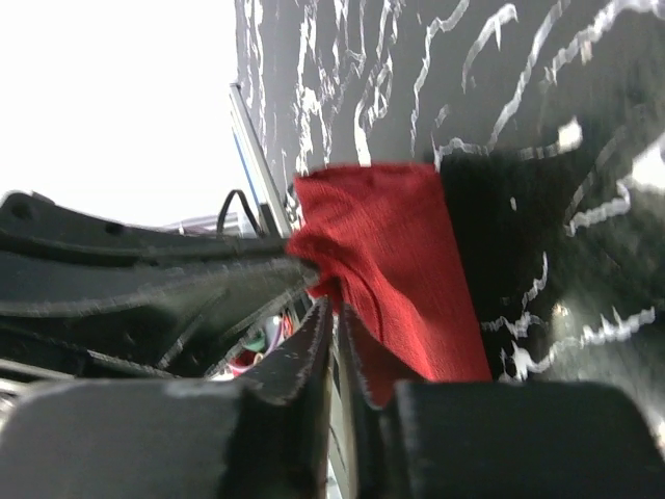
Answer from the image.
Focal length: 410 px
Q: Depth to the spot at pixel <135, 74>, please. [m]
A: 0.522 m
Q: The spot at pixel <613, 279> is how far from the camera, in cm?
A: 9.4 cm
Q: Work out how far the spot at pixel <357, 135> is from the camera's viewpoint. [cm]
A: 21.1 cm
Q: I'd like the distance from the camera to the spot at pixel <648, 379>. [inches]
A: 3.6 in
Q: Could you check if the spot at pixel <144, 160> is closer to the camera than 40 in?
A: yes
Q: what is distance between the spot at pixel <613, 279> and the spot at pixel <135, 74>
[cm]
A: 58.8 cm
